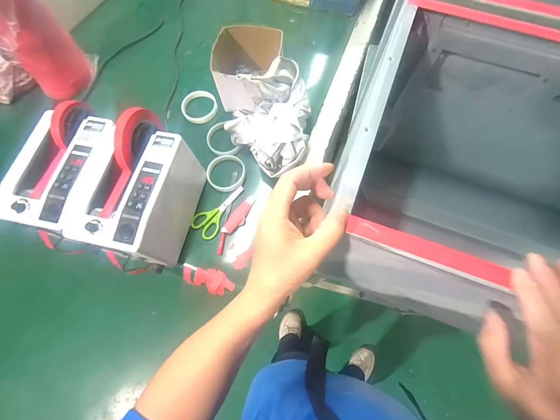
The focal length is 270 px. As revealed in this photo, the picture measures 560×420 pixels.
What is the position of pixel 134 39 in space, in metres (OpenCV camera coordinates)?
(-0.417, -0.489, 0.765)

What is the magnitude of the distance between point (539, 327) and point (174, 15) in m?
1.019

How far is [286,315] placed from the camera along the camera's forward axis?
45.71 inches

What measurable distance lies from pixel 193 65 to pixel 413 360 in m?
1.332

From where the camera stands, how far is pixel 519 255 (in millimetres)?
508

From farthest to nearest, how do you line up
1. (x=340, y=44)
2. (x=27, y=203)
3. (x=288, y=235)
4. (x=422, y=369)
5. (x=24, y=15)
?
(x=422, y=369) → (x=340, y=44) → (x=24, y=15) → (x=27, y=203) → (x=288, y=235)

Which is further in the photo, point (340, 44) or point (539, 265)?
point (340, 44)

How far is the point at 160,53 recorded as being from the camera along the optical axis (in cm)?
75.8

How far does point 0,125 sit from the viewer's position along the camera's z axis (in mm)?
673

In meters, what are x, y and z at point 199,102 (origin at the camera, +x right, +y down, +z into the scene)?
(-0.194, -0.260, 0.645)

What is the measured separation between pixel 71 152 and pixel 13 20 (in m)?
0.323

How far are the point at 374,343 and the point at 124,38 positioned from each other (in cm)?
138.2

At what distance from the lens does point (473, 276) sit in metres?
0.213

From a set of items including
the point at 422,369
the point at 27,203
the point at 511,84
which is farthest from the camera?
the point at 422,369

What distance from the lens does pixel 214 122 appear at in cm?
65.3

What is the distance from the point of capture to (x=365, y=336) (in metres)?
1.119

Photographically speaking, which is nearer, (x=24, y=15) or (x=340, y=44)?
(x=24, y=15)

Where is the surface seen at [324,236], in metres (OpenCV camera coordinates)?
(0.035, 0.020, 0.207)

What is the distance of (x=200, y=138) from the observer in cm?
64.5

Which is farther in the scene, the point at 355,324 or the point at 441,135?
the point at 355,324

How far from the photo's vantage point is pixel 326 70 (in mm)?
834

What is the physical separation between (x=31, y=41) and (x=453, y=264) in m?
0.839

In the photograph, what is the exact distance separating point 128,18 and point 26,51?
13.29 inches
